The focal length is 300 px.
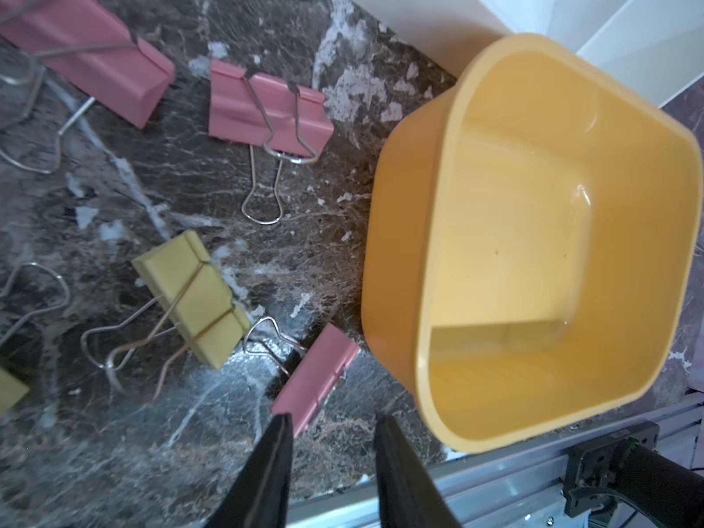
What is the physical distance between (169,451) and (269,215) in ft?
0.37

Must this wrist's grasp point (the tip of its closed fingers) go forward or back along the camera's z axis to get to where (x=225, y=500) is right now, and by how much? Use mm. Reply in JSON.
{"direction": "back", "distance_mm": 34}

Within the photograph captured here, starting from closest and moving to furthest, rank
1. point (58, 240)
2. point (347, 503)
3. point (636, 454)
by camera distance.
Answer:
1. point (58, 240)
2. point (347, 503)
3. point (636, 454)

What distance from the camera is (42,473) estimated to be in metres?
0.11

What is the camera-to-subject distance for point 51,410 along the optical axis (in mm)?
109

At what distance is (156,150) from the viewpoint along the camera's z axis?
0.379 feet

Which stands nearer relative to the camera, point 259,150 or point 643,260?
point 259,150

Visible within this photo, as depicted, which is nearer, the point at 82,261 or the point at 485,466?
the point at 82,261

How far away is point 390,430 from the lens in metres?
0.09

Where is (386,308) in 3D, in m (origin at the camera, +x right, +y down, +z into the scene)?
(0.015, 0.019, 0.136)

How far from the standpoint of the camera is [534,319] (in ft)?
0.82

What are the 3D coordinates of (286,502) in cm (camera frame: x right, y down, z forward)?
(-1.9, 6.5, 8.5)

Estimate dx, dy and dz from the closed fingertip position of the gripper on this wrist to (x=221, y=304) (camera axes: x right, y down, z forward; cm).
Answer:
(-5.1, -3.4, 3.0)

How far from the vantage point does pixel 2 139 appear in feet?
0.31

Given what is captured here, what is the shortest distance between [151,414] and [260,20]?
0.17m

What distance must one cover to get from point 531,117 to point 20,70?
23.6 centimetres

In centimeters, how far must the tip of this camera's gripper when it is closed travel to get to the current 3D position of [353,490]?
12.9

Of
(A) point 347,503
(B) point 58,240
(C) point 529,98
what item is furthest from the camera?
(A) point 347,503

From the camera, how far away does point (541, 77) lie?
146 mm

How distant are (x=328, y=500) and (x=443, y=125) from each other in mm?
202

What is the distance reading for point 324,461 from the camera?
175 mm

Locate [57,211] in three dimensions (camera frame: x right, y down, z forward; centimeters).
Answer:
(-11.0, -1.8, 10.3)

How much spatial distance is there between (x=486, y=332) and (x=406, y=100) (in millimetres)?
160

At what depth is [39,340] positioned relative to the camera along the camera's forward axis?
10.5 centimetres

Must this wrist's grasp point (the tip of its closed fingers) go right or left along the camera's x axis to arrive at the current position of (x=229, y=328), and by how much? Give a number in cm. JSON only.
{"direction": "left", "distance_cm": 4.8}

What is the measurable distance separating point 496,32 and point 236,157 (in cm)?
13.7
